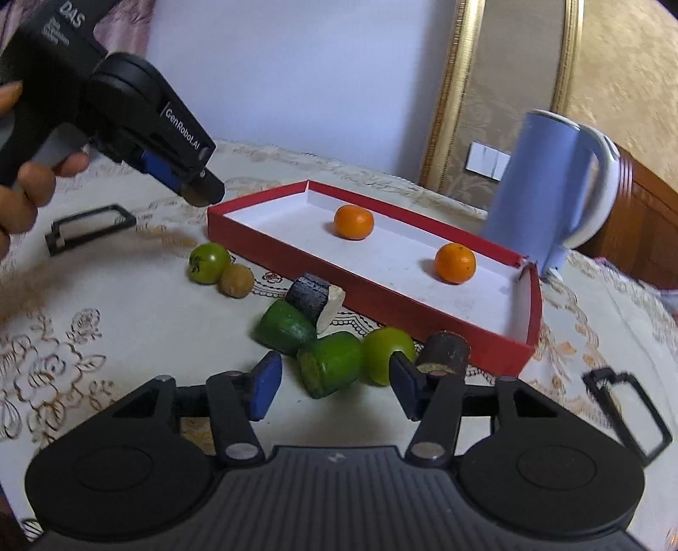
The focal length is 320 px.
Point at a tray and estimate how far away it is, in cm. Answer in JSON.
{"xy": [281, 228], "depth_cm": 35.9}
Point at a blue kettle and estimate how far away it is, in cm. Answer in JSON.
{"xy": [545, 209], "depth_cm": 35.7}
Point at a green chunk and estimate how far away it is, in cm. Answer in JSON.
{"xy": [330, 362], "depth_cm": 16.2}
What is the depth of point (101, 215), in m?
0.324
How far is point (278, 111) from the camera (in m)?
1.010
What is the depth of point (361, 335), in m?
0.230
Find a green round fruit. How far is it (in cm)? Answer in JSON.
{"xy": [384, 341], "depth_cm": 18.4}
